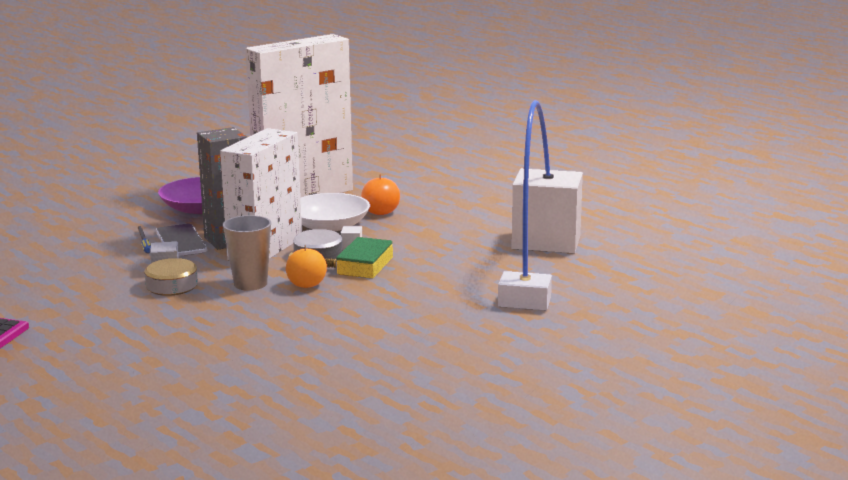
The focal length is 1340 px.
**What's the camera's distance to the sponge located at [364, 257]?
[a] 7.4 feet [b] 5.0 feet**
a

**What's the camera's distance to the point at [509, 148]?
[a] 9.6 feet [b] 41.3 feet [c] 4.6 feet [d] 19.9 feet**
a

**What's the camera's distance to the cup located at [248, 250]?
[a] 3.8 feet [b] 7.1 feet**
b

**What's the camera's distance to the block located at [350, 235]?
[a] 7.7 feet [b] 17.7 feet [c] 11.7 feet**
a

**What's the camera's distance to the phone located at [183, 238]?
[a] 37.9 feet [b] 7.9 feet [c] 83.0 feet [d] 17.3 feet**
b

